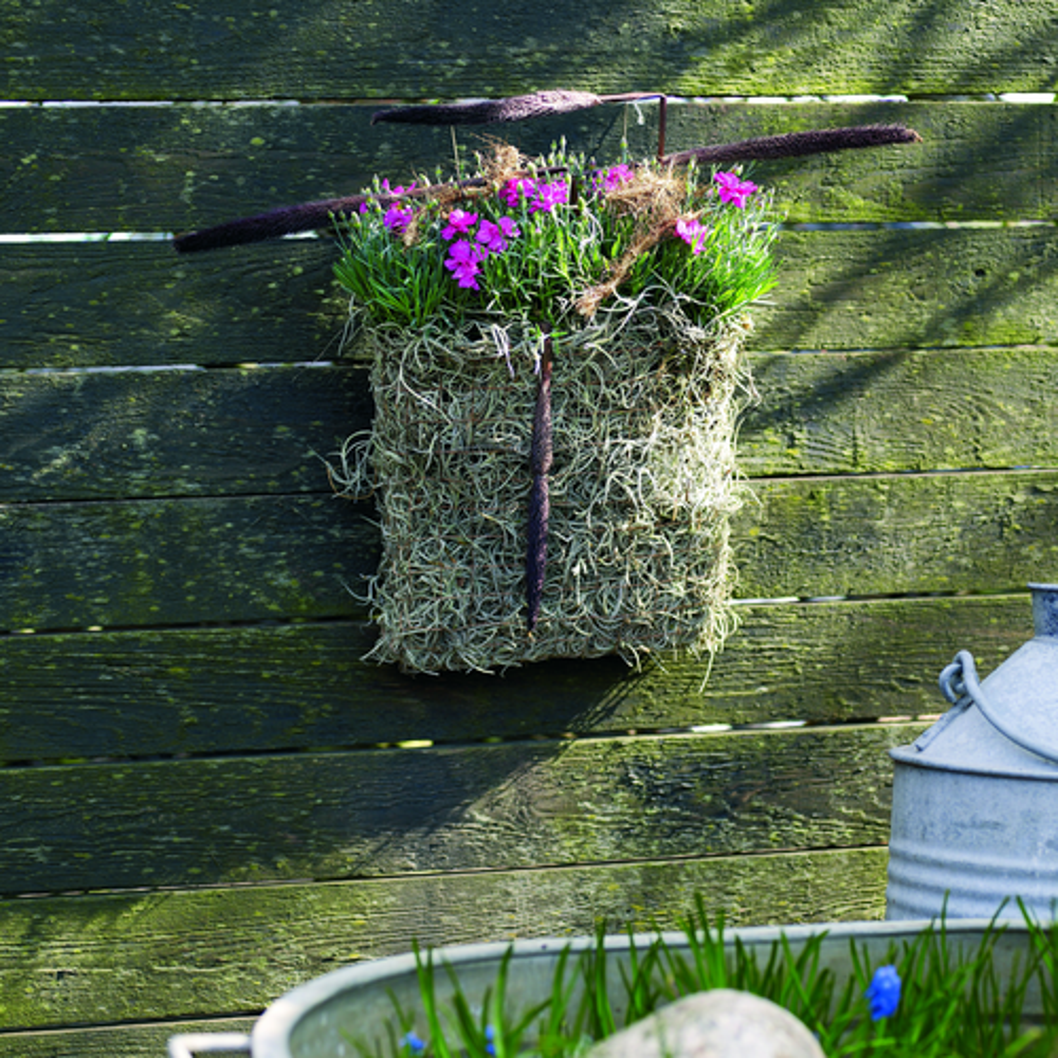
Seen from the camera, the hanging straw planter at column 549, row 390 lies at a depth of one hundred fourteen centimetres.
